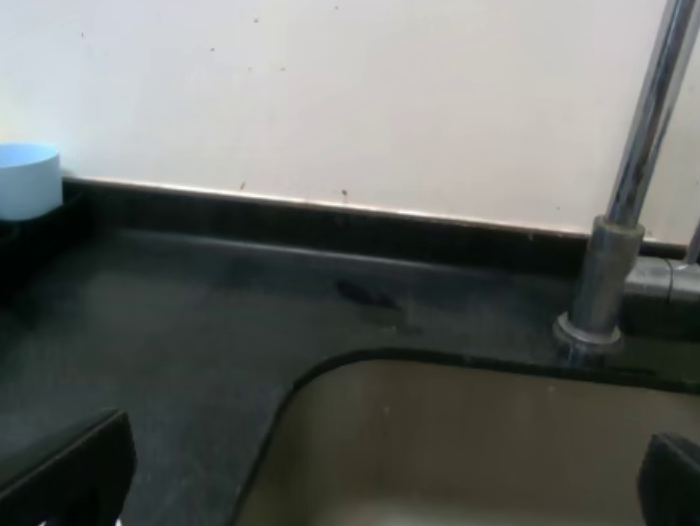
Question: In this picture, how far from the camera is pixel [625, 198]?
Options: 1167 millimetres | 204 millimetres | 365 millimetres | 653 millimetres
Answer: 365 millimetres

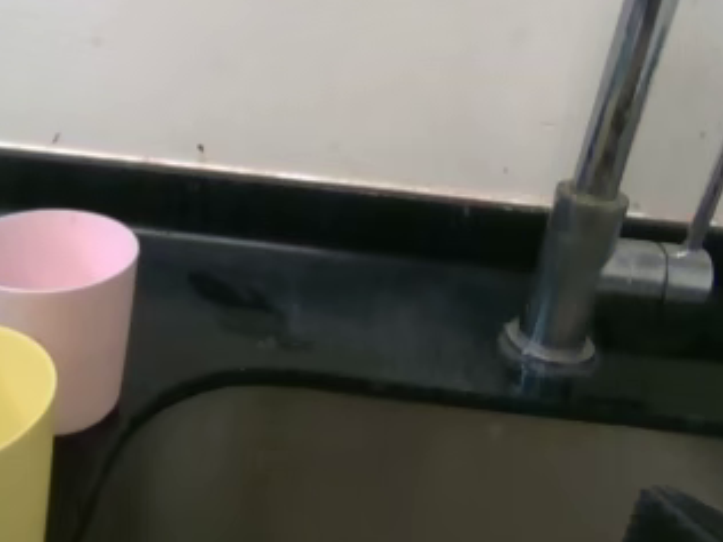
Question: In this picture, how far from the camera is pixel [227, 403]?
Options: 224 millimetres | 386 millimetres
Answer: 386 millimetres

